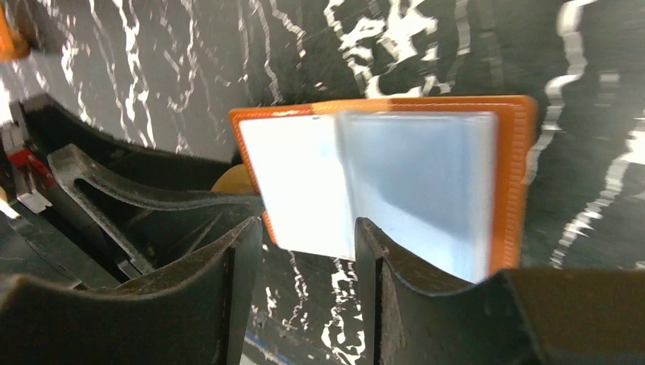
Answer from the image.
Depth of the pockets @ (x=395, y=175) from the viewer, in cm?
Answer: 16.3 cm.
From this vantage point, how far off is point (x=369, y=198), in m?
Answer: 0.180 m.
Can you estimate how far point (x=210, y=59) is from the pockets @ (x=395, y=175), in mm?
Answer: 142 mm.
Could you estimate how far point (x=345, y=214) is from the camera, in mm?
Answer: 193 mm.
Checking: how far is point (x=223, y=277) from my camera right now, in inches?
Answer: 3.6 in.
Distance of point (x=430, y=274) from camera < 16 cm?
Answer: Yes.
